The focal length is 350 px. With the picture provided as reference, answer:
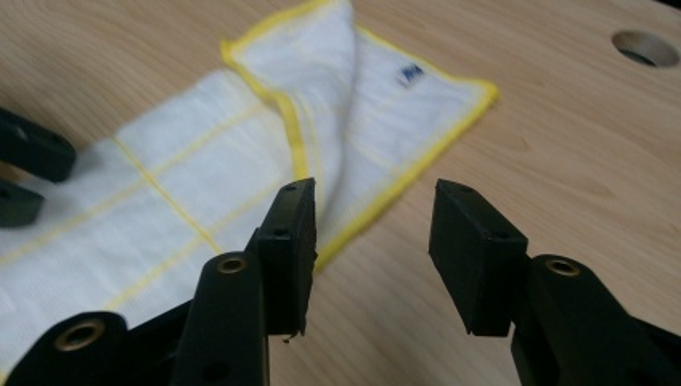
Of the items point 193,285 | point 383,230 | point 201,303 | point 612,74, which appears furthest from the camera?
point 612,74

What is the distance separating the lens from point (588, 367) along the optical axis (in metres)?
0.047

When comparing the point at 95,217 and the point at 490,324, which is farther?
the point at 95,217

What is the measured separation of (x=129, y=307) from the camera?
144 millimetres

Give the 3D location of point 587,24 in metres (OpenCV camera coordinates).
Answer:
(0.205, -0.139, 0.288)

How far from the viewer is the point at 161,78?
0.740ft

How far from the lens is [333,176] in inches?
6.58

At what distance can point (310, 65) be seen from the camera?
0.695ft

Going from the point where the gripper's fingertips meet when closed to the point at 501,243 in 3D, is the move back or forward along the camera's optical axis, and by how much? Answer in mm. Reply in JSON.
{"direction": "back", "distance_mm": 42}

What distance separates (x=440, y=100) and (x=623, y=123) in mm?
119

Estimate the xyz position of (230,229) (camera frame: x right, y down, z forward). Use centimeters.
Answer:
(-5.2, 1.7, 16.7)

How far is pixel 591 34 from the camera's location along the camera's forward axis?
280mm

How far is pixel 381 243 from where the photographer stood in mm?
167

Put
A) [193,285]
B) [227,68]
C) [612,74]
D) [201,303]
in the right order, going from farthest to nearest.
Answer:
[612,74] > [227,68] > [193,285] > [201,303]

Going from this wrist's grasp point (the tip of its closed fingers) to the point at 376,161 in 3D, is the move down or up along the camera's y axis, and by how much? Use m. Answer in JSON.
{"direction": "up", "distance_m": 0.024}

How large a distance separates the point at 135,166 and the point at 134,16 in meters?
0.149

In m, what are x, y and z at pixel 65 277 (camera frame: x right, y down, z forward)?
(-0.119, 0.037, 0.150)

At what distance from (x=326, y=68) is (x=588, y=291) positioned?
18.4 centimetres

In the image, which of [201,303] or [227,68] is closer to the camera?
[201,303]

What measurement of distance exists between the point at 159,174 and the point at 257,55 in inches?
3.66

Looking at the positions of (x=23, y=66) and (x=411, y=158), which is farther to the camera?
(x=23, y=66)

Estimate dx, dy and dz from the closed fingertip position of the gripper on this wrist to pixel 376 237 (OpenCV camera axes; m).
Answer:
(0.009, 0.015, 0.057)

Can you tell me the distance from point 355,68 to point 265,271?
18.6cm

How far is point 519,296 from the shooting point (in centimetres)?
7.1

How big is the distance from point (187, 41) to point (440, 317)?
244mm

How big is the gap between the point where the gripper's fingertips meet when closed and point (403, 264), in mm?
60

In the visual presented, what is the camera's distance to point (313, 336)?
0.142m
